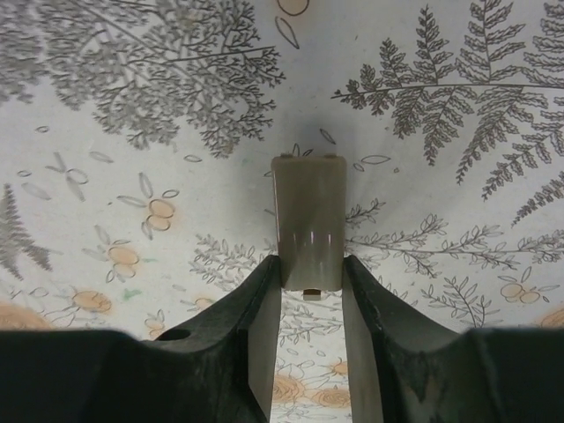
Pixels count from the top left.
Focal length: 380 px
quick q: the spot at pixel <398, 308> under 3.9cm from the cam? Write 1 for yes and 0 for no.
0
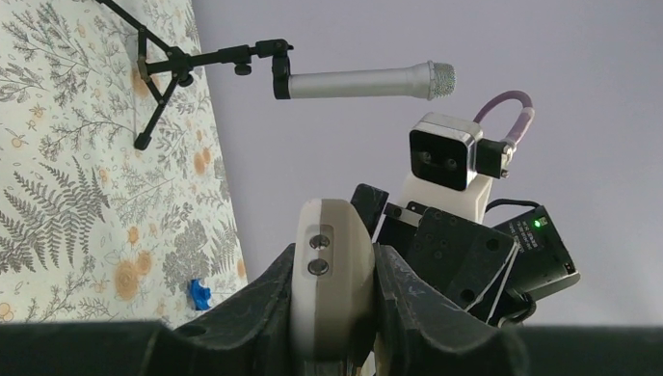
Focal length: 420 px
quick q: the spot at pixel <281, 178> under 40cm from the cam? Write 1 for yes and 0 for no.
0
